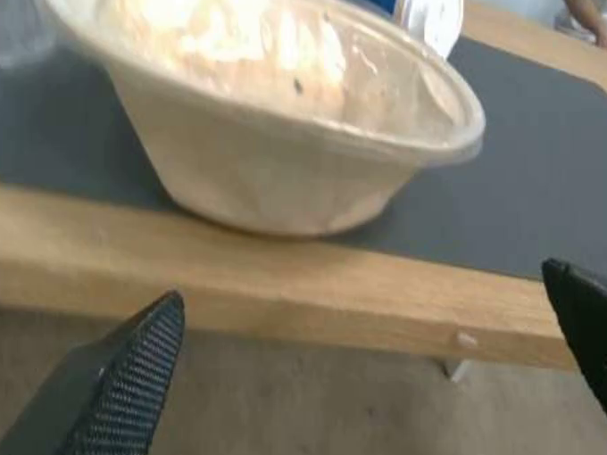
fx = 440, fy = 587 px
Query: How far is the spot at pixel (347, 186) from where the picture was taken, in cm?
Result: Its depth is about 18.4 cm.
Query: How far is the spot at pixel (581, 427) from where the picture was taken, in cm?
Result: Around 122.3 cm.
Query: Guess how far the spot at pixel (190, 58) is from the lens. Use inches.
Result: 9.1 in, roughly.
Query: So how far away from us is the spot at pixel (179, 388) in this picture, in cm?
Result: Maybe 97.2 cm.
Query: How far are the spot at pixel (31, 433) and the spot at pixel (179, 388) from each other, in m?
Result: It comes to 0.958 m.
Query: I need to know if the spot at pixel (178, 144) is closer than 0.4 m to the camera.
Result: yes
